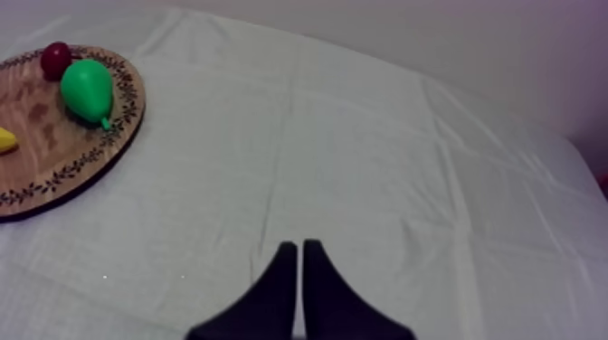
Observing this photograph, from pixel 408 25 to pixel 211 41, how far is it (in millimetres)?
341

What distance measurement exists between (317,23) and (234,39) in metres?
0.15

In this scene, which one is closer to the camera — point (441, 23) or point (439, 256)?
point (439, 256)

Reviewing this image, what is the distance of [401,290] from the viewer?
0.30m

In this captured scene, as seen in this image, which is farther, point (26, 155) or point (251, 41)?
point (251, 41)

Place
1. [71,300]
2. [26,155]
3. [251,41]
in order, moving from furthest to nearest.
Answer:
[251,41]
[26,155]
[71,300]

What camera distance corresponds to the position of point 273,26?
23.74 inches

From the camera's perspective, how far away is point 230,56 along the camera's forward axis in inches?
19.88

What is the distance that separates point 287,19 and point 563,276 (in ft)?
1.96

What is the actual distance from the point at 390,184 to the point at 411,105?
19.7 centimetres

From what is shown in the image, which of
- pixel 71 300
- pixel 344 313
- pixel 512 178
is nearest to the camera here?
pixel 344 313

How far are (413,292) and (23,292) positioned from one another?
343 mm

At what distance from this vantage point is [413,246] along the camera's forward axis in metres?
0.34

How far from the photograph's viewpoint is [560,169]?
0.54m

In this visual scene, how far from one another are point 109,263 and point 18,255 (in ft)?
0.31

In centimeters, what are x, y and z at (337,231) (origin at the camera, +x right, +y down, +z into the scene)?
(2.2, 5.7, 32.8)

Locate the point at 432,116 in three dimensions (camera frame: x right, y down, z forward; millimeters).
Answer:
(186, -87, 530)

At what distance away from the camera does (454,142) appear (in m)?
0.49

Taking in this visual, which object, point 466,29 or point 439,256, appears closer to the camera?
point 439,256

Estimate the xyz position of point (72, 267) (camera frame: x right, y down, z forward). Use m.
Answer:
(-0.199, 0.079, 0.232)

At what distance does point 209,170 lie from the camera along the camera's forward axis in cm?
34.3

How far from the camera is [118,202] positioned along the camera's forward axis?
11.34 inches

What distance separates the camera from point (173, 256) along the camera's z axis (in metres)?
0.27
